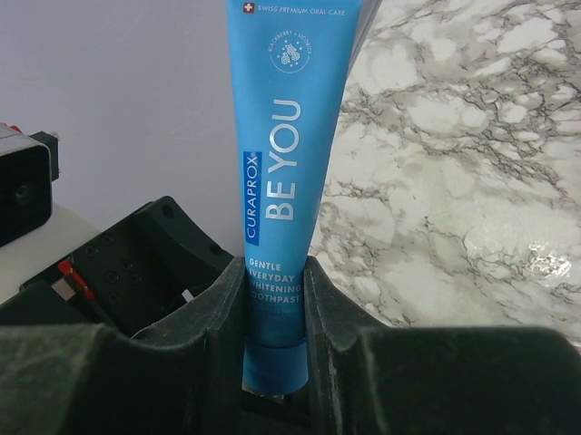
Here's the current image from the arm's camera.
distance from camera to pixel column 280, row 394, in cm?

12.9cm

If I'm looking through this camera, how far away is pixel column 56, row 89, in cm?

44.1cm

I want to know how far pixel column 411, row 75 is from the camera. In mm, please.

507mm

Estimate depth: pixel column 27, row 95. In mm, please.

427mm

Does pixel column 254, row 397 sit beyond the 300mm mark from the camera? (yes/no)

no

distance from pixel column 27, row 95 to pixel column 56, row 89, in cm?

3.2cm

